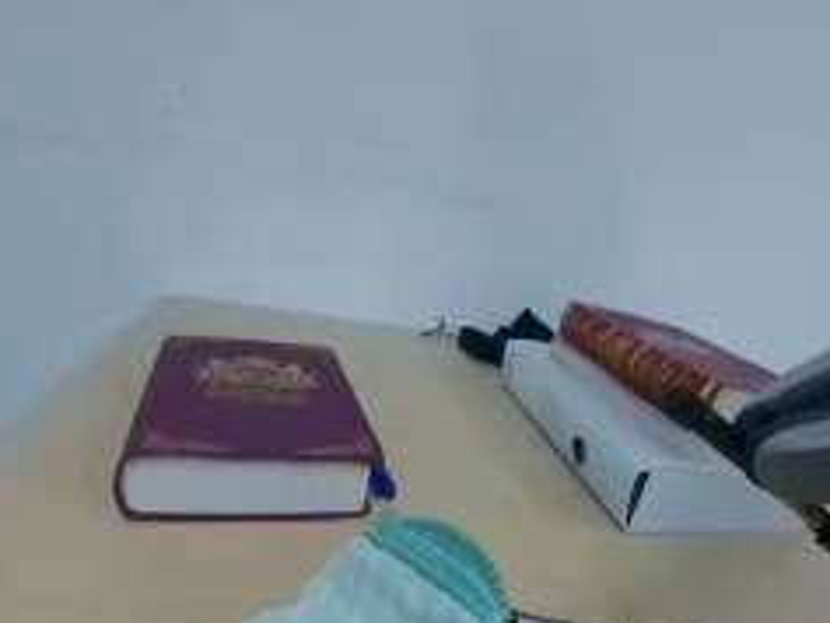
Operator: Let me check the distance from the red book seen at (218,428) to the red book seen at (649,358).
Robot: 14.2 in
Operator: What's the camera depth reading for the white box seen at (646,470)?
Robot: 14.9 in
